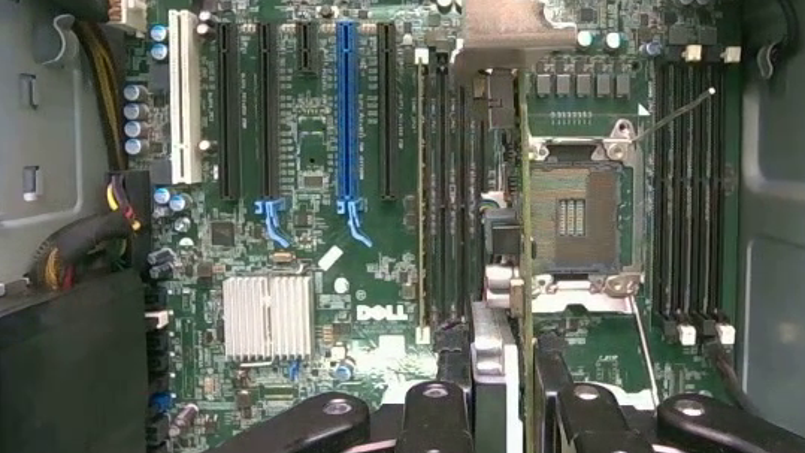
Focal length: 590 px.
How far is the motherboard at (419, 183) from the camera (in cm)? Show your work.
Real size: about 30.5 cm
Endpoints: (154, 204), (738, 160)
Apparent size = sqrt((738 - 154)^2 + (204 - 160)^2) = 586 px
Depth = focal length * real size / apparent size = 590 * 30.5 / 586 = 30.7 cm
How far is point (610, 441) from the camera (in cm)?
8.8
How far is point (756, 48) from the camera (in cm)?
29.9
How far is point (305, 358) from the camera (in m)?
0.306
